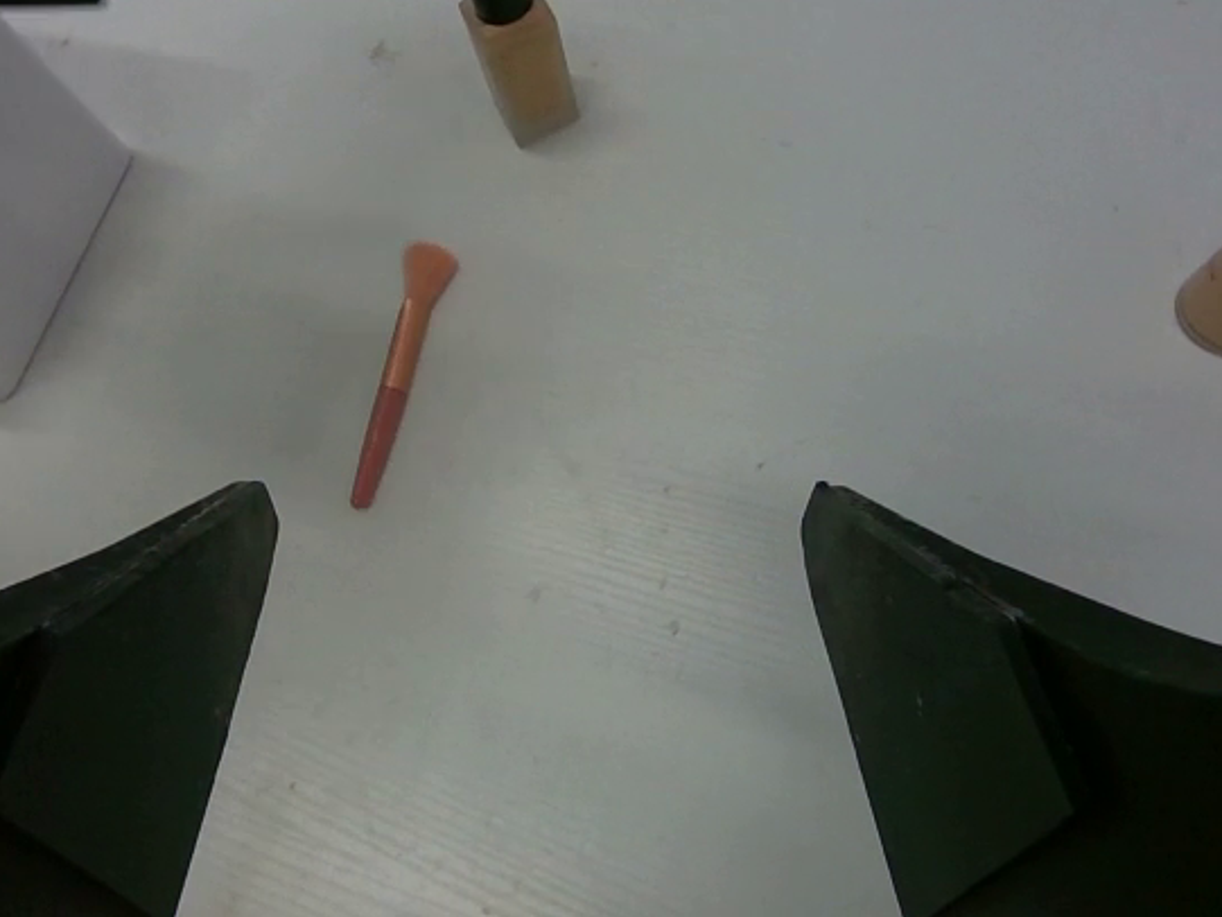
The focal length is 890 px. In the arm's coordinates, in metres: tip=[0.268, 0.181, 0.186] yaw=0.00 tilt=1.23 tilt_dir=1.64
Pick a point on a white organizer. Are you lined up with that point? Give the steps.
White organizer: pixel (1, 224)
Where the gripper would land if lowered vertically: (639, 619)
Gap right in the picture ≈ -0.260 m
Gap up in the picture ≈ 0.162 m
Picture right, in the arm's axes = (cos(yaw), sin(yaw)) = (cos(0.00), sin(0.00)) = (1.000, 0.000)
Picture up, in the arm's axes = (-sin(yaw), cos(yaw)) = (0.000, 1.000)
Move = gap right * picture right + gap up * picture up = -0.260 * (1.000, 0.000) + 0.162 * (0.000, 1.000) = (-0.260, 0.162) m
Goal = tip + move = (0.268, 0.181) + (-0.260, 0.162) = (0.008, 0.343) m
Length of the move = sqrt((-0.260)^2 + 0.162^2) = 0.306 m
Lined up (within 0.02 m)? 0.306 >= 0.02, so no
